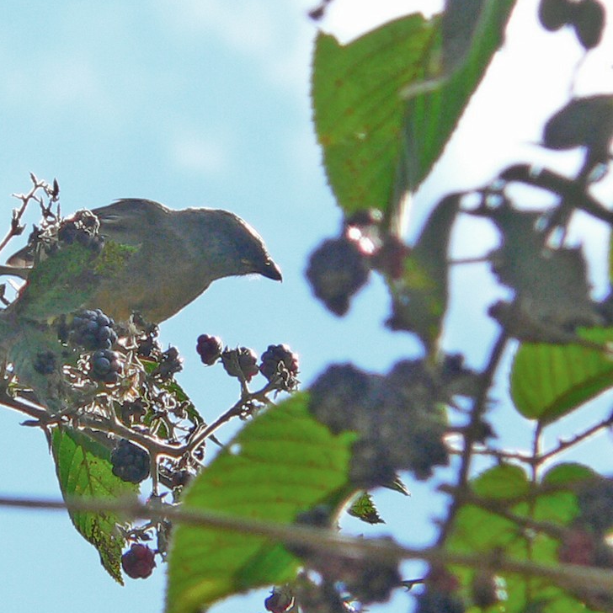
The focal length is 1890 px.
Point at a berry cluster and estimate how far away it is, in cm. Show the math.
Pixel: (386, 418)
Edge pixels: (315, 381), (447, 450)
Size in pixels = √((447 − 315)² + (450 − 381)²) = 149 px
Real size ≈ 3.5 cm
Depth = focal length × real size / size in pixels = 1890 × 3.5 / 149 = 44.4 cm
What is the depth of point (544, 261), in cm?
42.7
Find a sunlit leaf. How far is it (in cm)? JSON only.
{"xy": [258, 492], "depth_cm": 51.6}
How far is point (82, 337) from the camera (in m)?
0.884
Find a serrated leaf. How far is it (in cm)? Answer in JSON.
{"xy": [391, 102], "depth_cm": 53.1}
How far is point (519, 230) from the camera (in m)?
0.432
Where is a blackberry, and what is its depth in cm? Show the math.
Pixel: (337, 274)
Edge pixels: (334, 313), (339, 237)
Size in pixels = √((339 − 334)² + (313 − 237)²) = 76 px
Real size ≈ 1.9 cm
Depth = focal length × real size / size in pixels = 1890 × 1.9 / 76 = 47.2 cm
